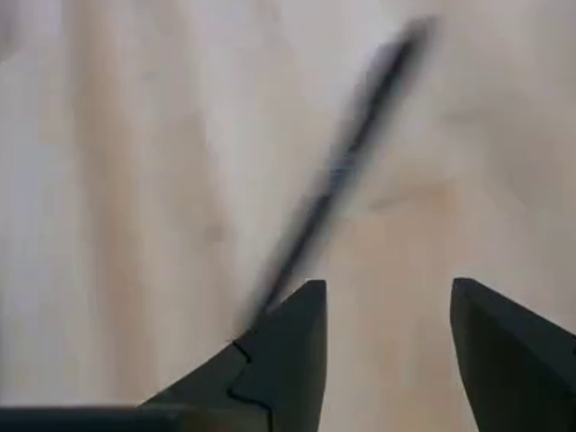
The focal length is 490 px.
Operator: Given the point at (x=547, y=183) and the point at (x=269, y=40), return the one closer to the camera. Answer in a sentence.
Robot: I'd say the point at (x=547, y=183).
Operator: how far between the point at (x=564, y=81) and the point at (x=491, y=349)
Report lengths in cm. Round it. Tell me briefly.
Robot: Close to 13 cm.
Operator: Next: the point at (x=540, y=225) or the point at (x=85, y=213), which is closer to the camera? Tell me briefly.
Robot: The point at (x=540, y=225), by the look of it.
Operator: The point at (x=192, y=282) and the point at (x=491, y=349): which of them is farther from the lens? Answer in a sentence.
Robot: My answer is the point at (x=192, y=282).
